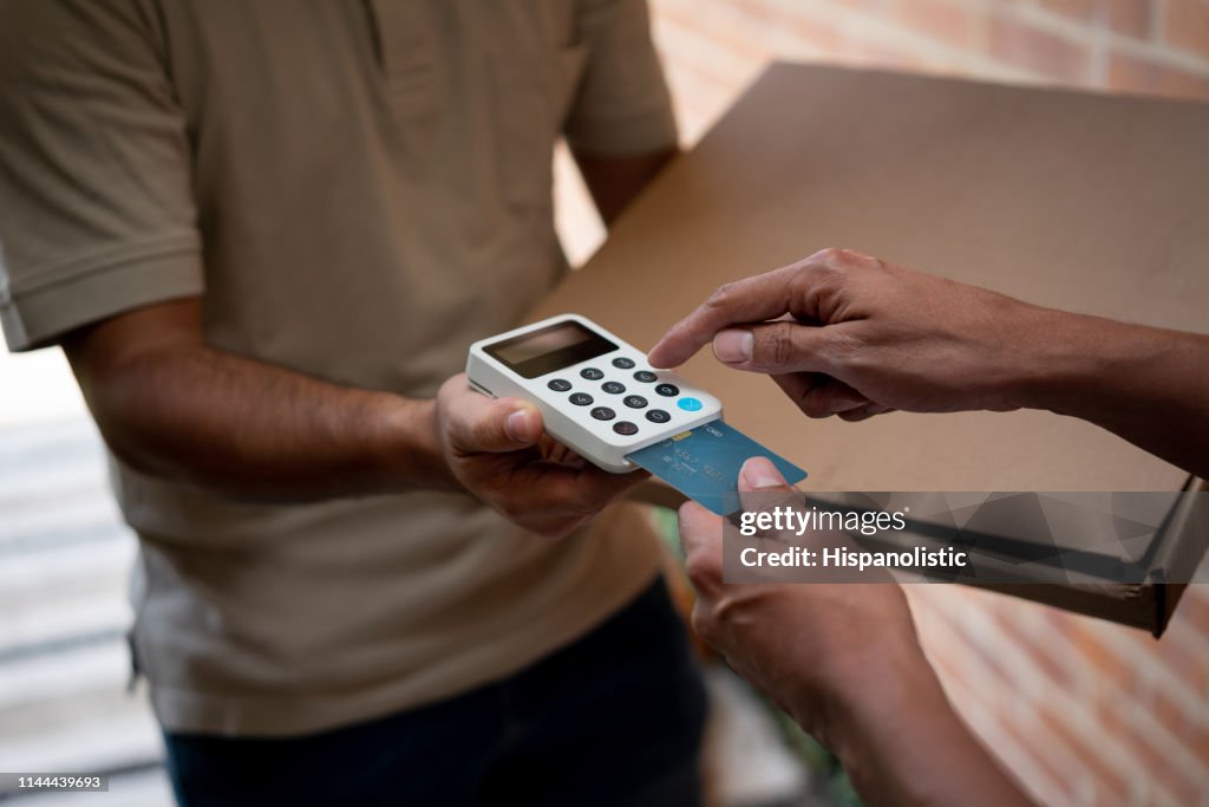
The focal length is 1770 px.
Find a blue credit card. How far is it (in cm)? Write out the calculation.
Position in the image: (710, 463)
Opposite edges: (627, 459), (804, 470)
Size in the image = sqrt((804 - 627)**2 + (470 - 459)**2) = 177 px
Real size ~ 7.9 cm
Depth = focal length * real size / size in the image = 1770 * 7.9 / 177 = 79.0 cm
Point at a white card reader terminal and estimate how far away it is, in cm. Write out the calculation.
Position in the image: (589, 389)
Opposite edges: (470, 347), (714, 420)
Size in the image = sqrt((714 - 470)**2 + (420 - 347)**2) = 255 px
Real size ~ 11.9 cm
Depth = focal length * real size / size in the image = 1770 * 11.9 / 255 = 82.6 cm
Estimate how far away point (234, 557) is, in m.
1.039
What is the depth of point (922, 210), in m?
0.940
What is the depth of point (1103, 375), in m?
0.763
